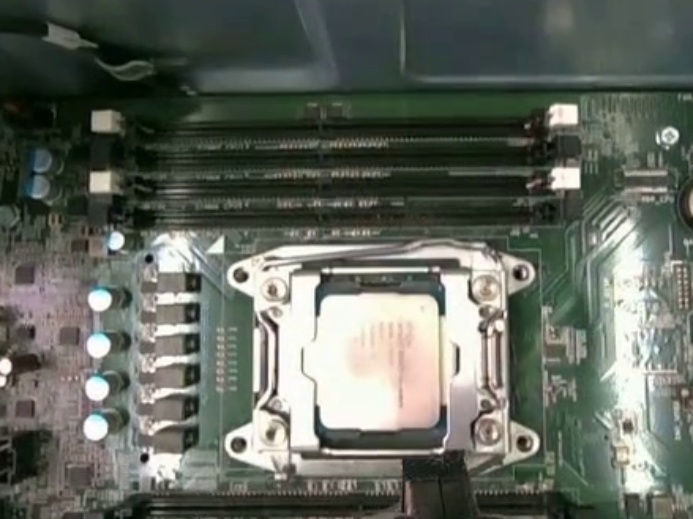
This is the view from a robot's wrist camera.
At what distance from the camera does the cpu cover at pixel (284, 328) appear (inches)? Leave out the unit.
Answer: 8.2
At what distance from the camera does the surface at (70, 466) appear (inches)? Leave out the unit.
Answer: 8.5
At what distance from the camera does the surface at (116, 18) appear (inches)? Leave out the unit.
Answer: 6.7
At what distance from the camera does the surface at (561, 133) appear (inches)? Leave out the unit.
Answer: 7.6
